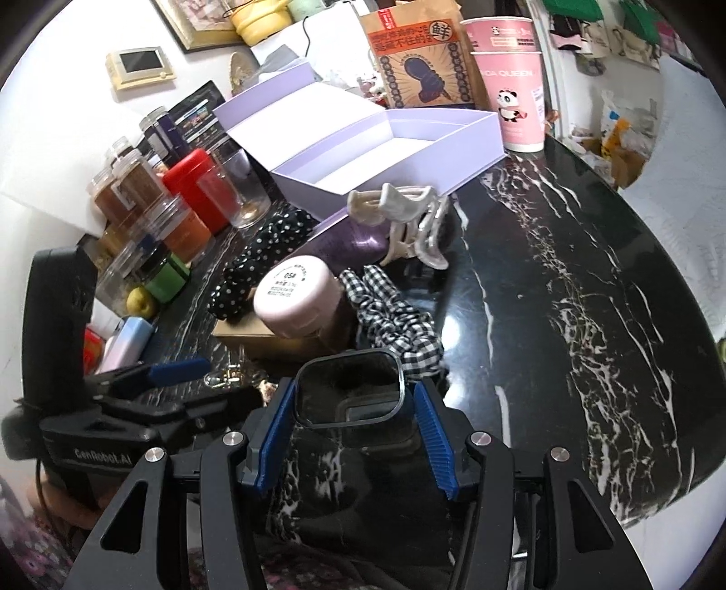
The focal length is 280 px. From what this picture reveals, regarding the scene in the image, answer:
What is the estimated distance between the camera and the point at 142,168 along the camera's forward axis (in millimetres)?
304

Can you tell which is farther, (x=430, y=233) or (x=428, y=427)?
(x=430, y=233)

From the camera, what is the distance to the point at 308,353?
0.177 meters

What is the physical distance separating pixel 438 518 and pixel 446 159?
0.925 ft

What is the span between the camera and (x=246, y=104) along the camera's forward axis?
41.5cm

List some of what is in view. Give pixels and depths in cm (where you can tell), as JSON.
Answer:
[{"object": "brown paper bag", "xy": [418, 59]}, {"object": "black marble table", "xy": [566, 282], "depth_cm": 15.0}, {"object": "open lilac box", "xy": [389, 145], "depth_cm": 39.8}, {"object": "checked scrunchie", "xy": [389, 312], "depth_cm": 16.6}, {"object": "pink paper cup", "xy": [512, 105], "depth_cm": 21.8}, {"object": "small dark compact mirror", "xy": [348, 391]}]

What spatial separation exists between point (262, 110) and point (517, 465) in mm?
627

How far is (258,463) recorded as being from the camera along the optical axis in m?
0.067

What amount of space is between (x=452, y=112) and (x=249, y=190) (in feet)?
1.012

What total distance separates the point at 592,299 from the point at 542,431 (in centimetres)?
9.4

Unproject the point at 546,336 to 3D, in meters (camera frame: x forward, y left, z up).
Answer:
(0.137, -0.111, -0.016)

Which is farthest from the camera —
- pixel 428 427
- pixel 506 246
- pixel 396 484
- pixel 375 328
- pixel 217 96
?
pixel 217 96

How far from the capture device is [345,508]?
0.122 meters

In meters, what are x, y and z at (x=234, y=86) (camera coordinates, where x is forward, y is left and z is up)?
(0.558, 0.357, 0.649)

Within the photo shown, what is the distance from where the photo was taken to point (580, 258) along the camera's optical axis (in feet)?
0.507

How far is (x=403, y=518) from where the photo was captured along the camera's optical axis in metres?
0.109

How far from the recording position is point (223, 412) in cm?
11.6

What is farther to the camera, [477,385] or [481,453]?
[477,385]
